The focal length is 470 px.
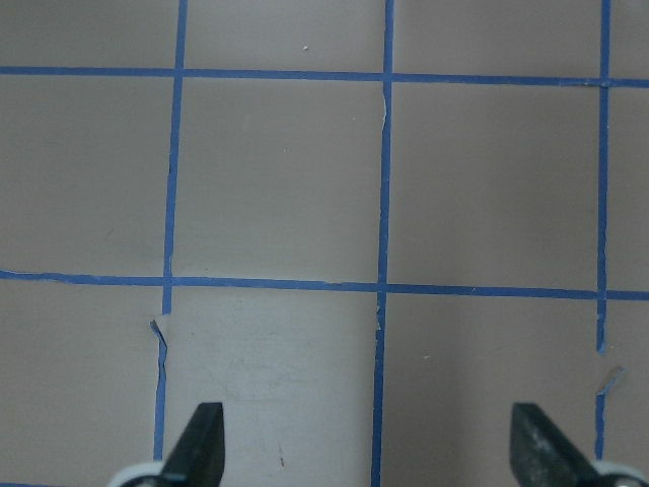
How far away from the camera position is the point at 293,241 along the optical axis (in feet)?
1.729

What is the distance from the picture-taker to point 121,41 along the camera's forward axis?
1.776ft

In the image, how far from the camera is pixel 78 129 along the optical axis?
538mm

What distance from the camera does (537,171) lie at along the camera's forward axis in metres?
0.524

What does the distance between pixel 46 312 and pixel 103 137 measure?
0.210 meters

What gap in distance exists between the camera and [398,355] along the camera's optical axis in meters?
0.518

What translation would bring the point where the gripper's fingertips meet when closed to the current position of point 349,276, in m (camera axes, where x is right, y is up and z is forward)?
(0.011, 0.021, 0.363)

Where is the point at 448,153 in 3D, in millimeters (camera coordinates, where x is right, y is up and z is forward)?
(134, 100, 527)

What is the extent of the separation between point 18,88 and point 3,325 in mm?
273

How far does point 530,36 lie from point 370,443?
0.491 metres

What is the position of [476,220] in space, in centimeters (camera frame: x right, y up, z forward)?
(16.4, 2.4, 52.3)

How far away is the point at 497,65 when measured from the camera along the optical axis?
530 millimetres

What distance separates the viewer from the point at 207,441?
0.127 m

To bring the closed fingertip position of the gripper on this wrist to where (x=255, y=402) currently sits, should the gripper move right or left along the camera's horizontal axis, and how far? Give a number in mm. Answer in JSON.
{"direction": "left", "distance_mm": 94}

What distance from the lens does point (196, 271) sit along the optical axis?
528 mm

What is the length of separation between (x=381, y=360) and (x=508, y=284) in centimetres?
16.4

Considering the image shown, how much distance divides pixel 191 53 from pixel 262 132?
124 mm

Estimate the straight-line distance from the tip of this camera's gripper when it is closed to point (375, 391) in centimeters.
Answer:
37.4

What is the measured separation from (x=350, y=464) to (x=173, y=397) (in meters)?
0.209

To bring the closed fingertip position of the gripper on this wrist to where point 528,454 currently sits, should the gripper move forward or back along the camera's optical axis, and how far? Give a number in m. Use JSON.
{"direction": "back", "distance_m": 0.029}

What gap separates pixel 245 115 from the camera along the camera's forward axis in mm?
535

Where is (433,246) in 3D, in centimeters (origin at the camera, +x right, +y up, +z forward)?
(11.6, -0.4, 52.3)
